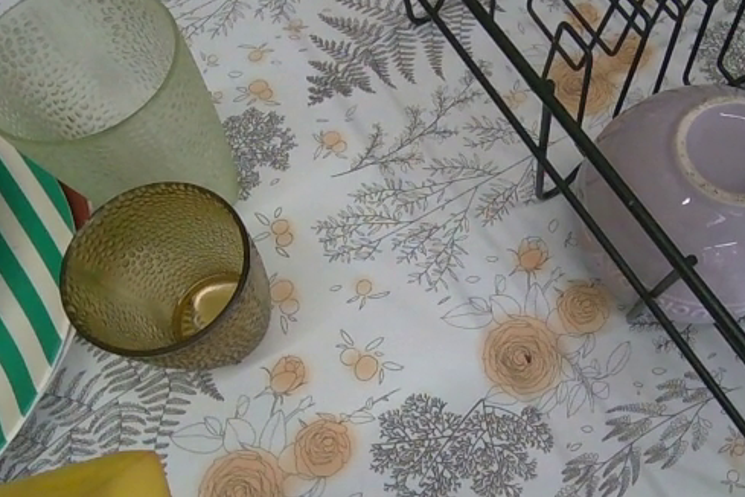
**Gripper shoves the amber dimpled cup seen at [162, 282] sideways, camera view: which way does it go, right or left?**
left

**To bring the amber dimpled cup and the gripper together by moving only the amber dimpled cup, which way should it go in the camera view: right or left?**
right

